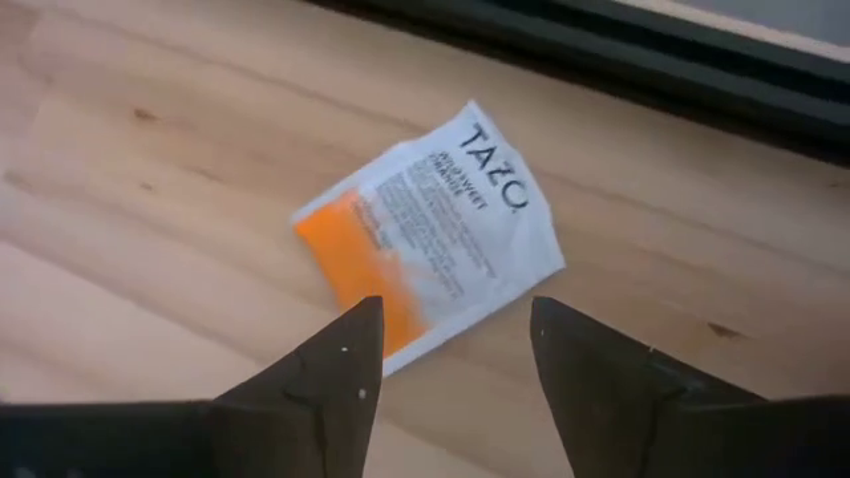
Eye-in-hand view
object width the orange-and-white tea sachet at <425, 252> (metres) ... 0.079
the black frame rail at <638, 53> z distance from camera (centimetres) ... 13.5
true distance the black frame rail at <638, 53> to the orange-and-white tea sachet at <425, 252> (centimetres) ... 9.3
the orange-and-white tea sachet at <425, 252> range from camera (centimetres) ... 14.8
